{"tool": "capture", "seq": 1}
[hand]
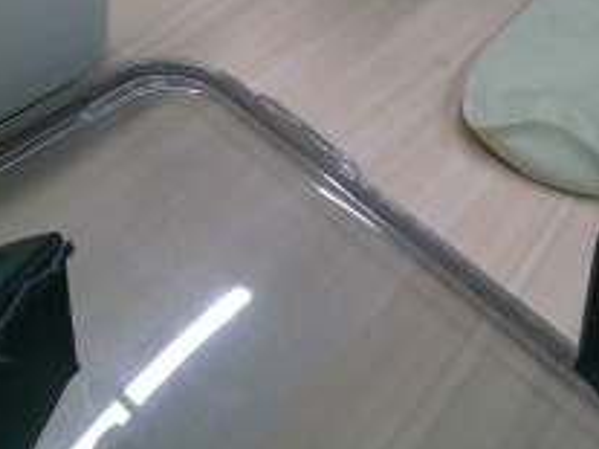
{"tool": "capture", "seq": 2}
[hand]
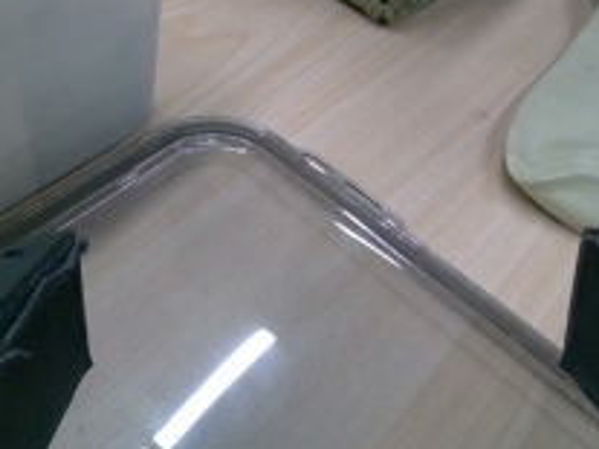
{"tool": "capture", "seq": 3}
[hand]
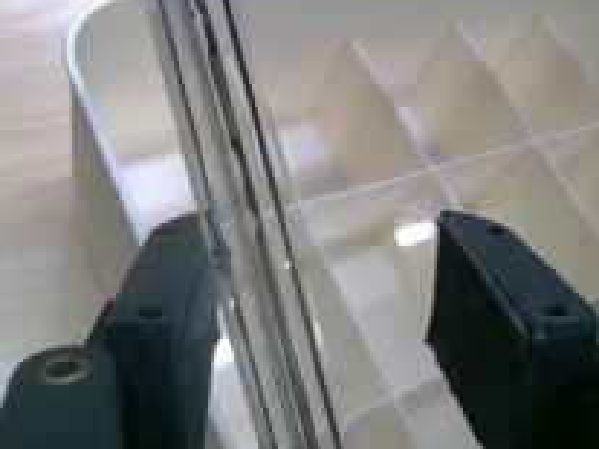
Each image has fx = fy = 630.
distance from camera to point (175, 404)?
7.2 centimetres.
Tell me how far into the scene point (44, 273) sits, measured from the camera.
20.8 centimetres.
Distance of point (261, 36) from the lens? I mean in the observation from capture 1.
22.1 centimetres.
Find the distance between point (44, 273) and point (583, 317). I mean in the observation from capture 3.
18.0 centimetres.
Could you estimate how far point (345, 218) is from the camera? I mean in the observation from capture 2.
19.3 centimetres.
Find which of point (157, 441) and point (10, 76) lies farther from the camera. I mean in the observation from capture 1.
Point (10, 76).
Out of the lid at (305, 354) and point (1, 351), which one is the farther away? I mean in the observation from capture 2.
The lid at (305, 354).
